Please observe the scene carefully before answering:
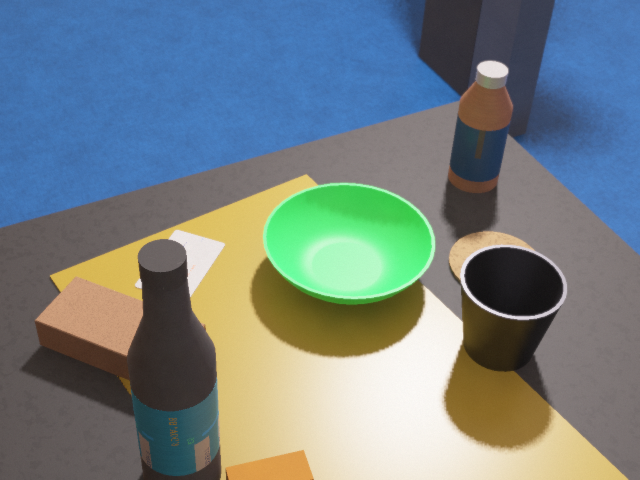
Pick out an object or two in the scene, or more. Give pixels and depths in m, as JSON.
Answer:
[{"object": "cup", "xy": [512, 294], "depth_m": 0.871}]

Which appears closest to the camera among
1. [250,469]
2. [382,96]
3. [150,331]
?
[150,331]

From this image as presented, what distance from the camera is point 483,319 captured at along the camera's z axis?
80.1cm

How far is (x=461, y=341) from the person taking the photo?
0.871 meters

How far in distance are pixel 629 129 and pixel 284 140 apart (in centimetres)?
80.2

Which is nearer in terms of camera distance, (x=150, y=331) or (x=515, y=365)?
(x=150, y=331)

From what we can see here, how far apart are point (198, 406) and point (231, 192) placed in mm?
385

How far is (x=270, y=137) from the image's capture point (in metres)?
2.188

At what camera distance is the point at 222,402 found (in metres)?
0.810

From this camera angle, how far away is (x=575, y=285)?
0.933 metres

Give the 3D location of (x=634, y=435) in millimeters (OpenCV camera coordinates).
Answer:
(259, 161, 804)

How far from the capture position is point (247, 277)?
3.019 ft

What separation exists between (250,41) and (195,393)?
1.933 meters

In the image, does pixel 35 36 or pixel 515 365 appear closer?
pixel 515 365

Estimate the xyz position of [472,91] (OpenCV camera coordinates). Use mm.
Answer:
(152, -148, 972)

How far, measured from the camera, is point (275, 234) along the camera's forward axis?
3.030 ft

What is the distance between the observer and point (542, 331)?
2.661 ft

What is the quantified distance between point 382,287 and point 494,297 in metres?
0.105
